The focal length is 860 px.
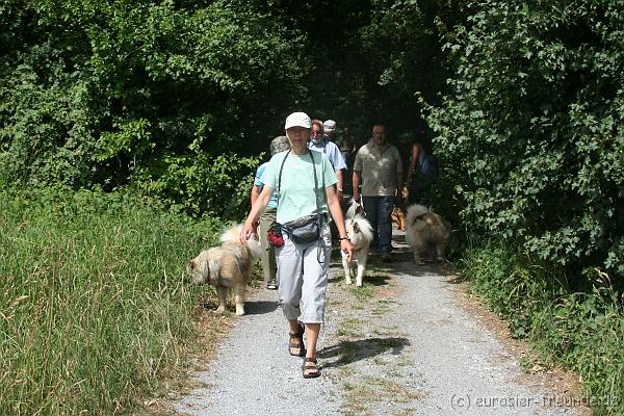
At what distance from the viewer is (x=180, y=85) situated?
44.3 feet

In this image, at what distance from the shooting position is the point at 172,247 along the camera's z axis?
10.2 meters

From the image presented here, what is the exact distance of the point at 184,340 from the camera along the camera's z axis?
8047mm

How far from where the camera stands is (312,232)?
24.2 feet

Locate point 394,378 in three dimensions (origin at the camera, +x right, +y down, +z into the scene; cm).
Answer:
(71, 146, 739)

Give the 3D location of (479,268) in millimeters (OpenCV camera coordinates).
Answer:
(2124, 770, 10914)

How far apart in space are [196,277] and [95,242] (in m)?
1.14

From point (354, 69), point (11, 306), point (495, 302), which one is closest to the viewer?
point (11, 306)

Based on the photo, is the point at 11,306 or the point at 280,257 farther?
the point at 280,257

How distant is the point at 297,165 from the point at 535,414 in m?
2.82

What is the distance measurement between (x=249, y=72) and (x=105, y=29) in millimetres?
2280

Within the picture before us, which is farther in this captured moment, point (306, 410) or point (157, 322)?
point (157, 322)

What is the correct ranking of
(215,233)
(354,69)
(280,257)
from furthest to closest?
(354,69) > (215,233) > (280,257)

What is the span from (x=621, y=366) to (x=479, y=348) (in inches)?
86.0

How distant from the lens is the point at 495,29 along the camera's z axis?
27.6 feet

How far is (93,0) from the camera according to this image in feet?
42.6

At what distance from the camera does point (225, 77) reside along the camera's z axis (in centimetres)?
1298

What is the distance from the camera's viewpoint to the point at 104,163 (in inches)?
550

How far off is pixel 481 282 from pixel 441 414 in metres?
4.45

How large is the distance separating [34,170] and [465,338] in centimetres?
792

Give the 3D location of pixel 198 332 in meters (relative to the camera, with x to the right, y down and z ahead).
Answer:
(-1.13, 1.23, 8.54)

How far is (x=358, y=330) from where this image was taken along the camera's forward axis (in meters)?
9.01

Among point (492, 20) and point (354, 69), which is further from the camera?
point (354, 69)
